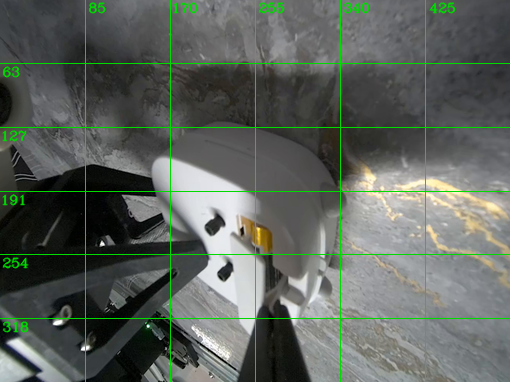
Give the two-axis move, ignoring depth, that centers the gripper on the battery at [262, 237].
6 millimeters left, 24 millimeters up
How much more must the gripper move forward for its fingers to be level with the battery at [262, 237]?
~16 millimeters
